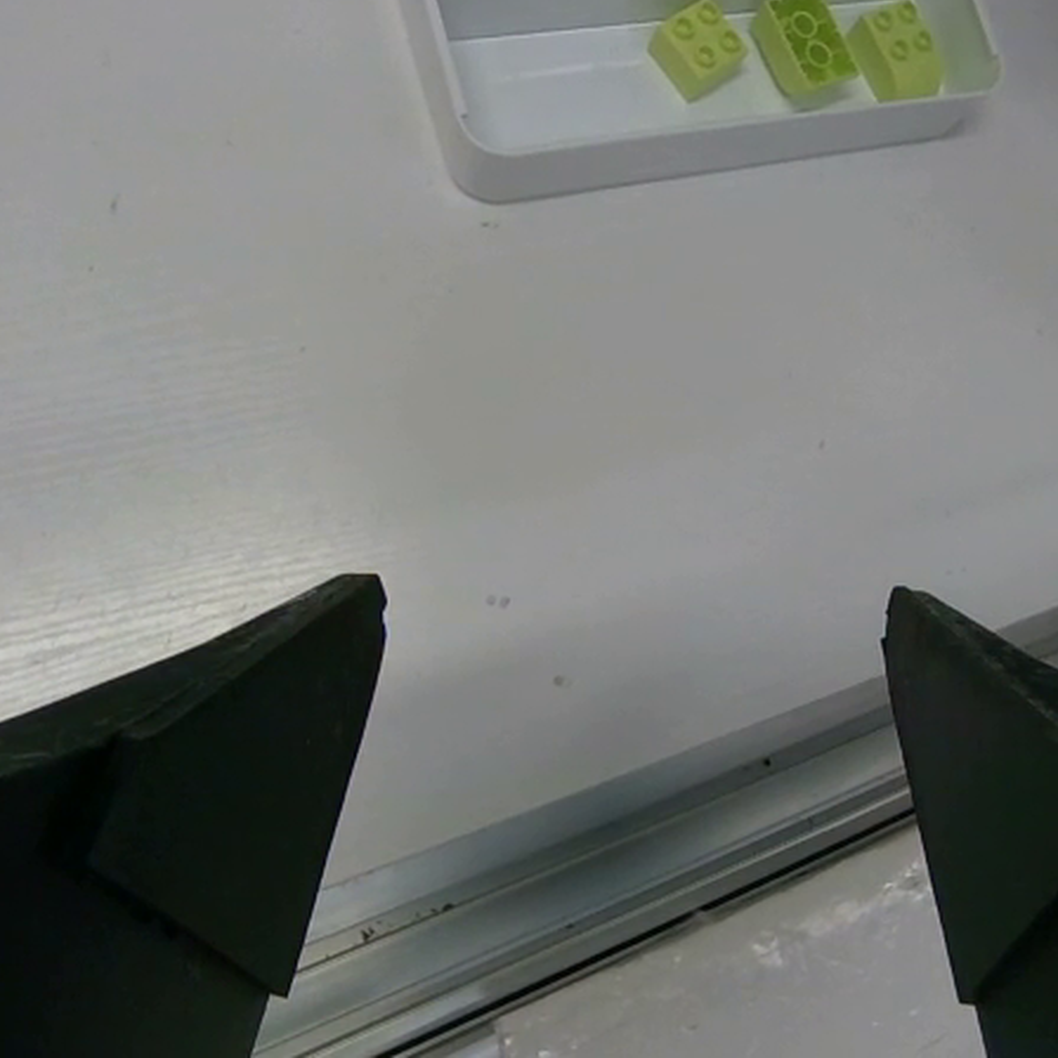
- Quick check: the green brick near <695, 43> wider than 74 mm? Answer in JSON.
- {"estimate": false}
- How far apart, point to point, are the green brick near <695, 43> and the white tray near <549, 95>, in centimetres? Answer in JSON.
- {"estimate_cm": 7.1}
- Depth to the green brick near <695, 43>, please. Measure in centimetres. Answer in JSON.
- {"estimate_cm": 41.7}
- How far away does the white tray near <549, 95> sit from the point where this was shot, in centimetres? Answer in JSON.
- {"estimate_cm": 41.0}
